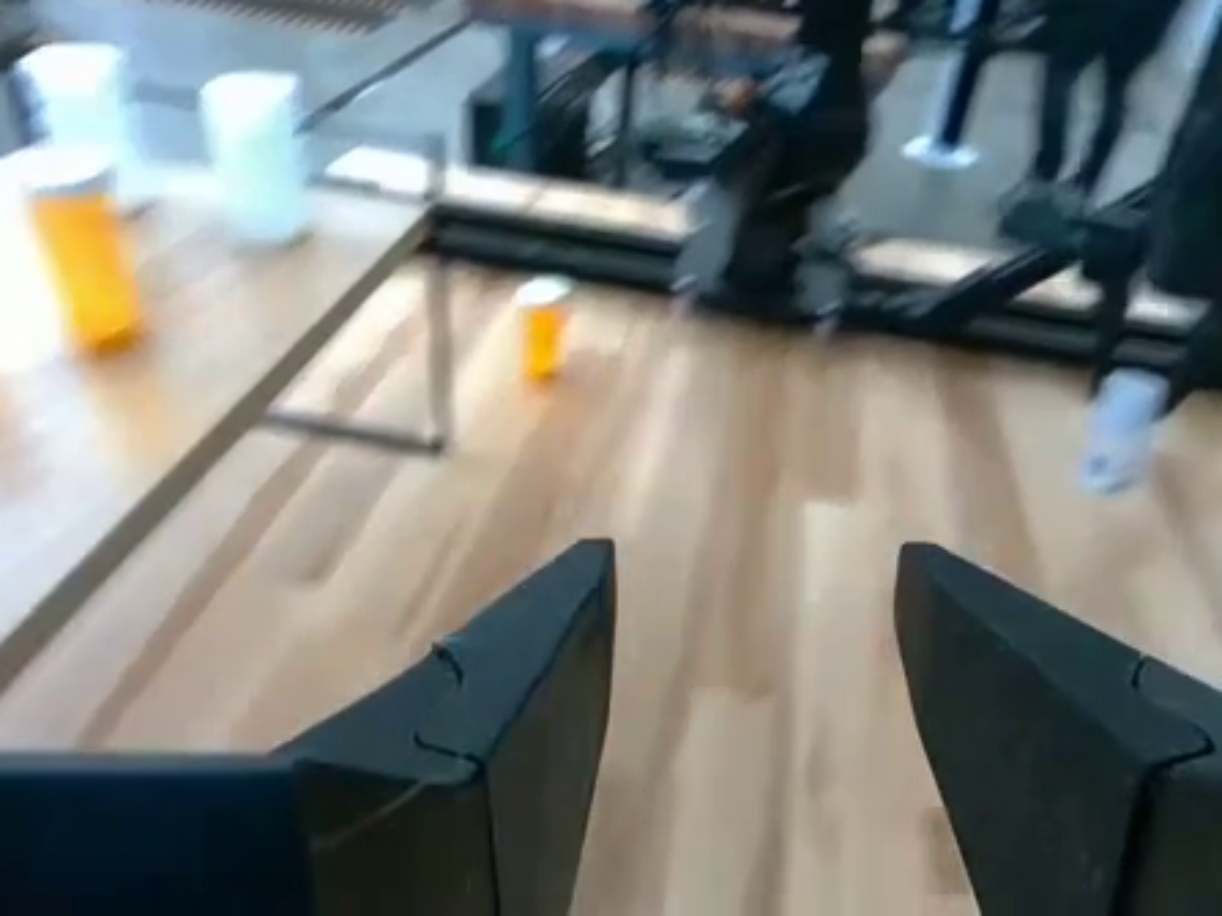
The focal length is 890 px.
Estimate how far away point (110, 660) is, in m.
0.367
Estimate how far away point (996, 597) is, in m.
0.088
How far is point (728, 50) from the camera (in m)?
1.581
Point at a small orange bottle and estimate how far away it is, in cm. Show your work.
Pixel: (69, 168)
Edges: (63, 149), (106, 352)
Apparent size = √((106 - 63)² + (352 - 149)²) = 208 px
True size ≈ 6.5 cm
Depth = focal length · true size / apparent size = 890 · 6.5 / 208 = 27.8 cm
